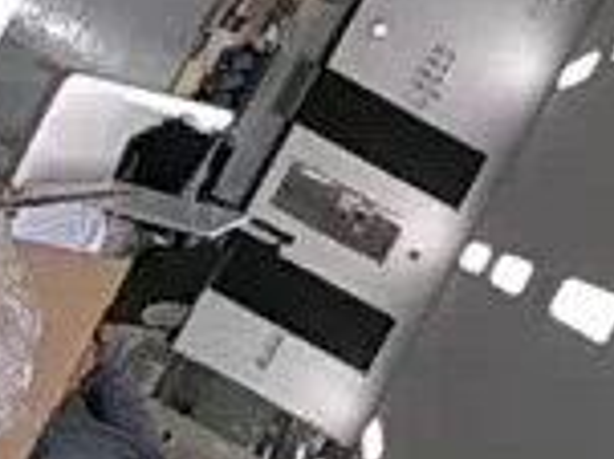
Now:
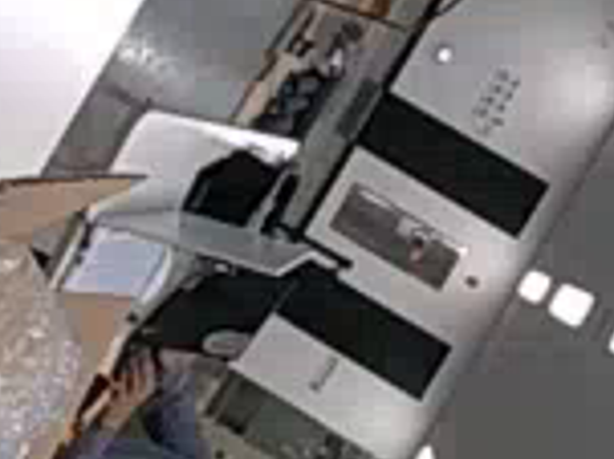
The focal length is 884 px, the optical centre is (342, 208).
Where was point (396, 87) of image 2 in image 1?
[333, 62]
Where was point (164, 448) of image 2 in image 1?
[106, 424]
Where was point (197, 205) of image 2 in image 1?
[129, 174]
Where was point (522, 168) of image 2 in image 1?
[459, 140]
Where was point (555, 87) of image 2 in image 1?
[489, 59]
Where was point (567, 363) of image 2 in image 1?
[508, 331]
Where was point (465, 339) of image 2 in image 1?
[409, 311]
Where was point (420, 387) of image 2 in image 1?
[367, 362]
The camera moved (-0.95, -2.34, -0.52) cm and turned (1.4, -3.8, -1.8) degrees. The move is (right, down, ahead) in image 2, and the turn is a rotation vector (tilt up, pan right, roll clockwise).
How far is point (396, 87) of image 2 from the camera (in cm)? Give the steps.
In image 1: (333, 62)
Lens distortion: small
Without the rotation = (333, 62) rotated by (-1.4, 3.8, 1.8) degrees = (396, 85)
Parallax in y = 85 − 87 = -2 px, too small to triangulate
Depth by eye ≈ 1075.4 cm
